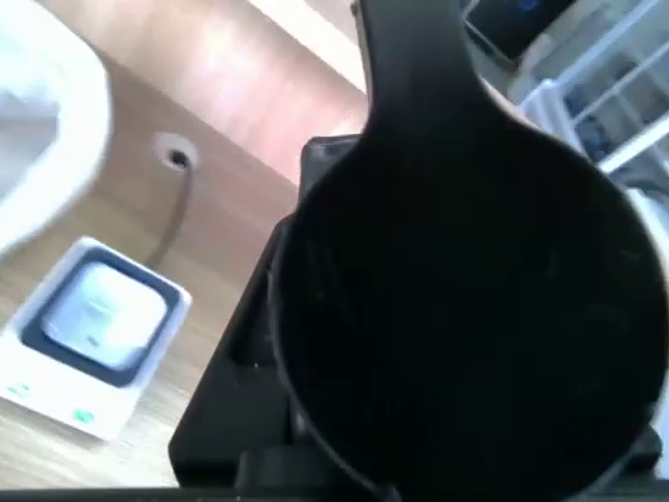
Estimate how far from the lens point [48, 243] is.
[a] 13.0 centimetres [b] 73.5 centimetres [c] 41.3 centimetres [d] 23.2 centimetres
[c] 41.3 centimetres

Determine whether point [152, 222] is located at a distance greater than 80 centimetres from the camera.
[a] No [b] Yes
[a] No

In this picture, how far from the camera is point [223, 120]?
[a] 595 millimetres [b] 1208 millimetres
[a] 595 millimetres

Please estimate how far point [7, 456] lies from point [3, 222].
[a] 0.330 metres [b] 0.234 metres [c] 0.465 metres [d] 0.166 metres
[d] 0.166 metres

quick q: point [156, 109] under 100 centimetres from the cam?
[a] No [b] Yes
[b] Yes

